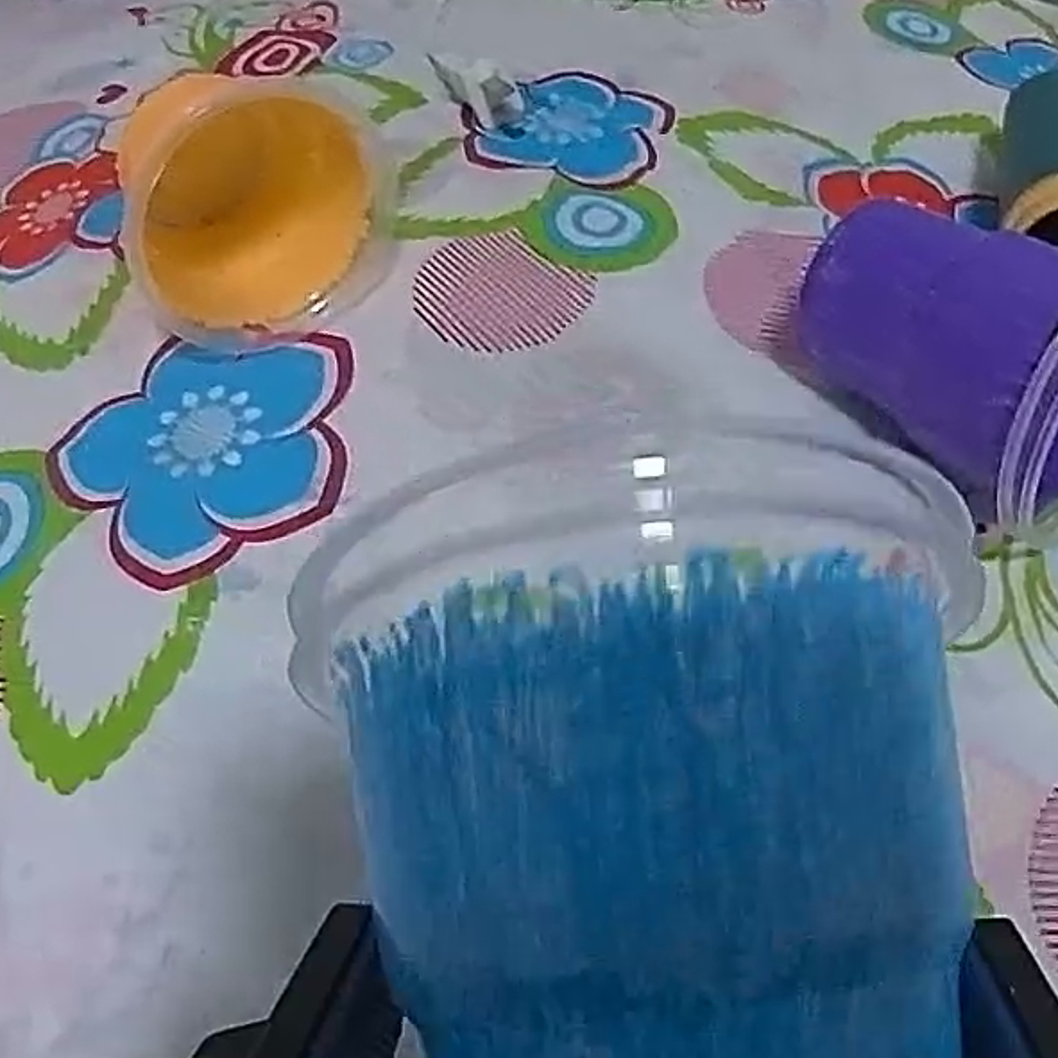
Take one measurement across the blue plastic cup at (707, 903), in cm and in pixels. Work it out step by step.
True size ≈ 5.5 cm
Endpoints: (375, 903), (971, 903)
Apparent size = 971 - 375 = 596 px
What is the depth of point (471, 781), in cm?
8.9
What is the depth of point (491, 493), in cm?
9.8
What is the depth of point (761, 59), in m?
0.398
